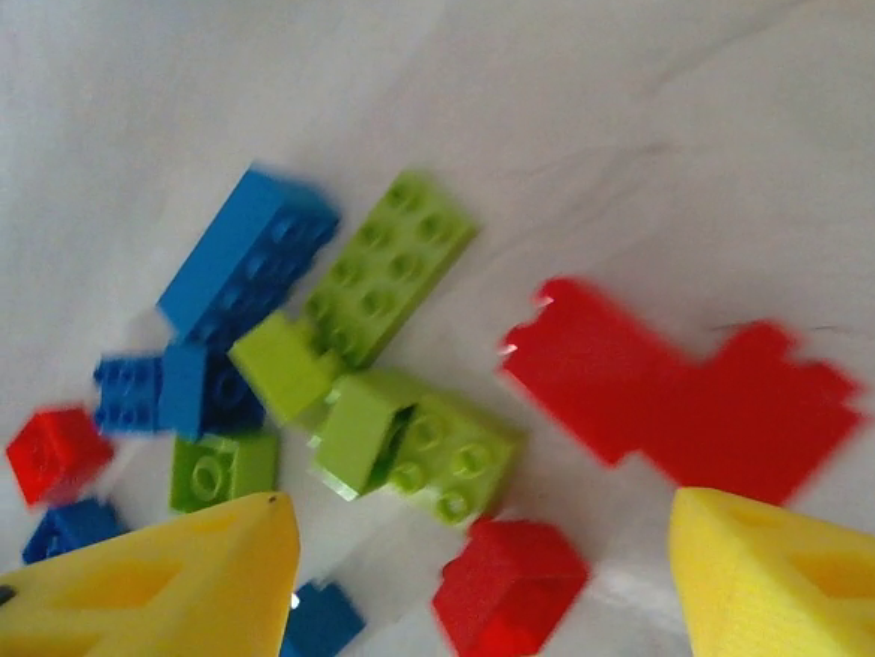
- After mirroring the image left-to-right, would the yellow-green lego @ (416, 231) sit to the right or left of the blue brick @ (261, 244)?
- left
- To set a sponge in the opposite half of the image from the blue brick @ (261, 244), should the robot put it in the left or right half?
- right
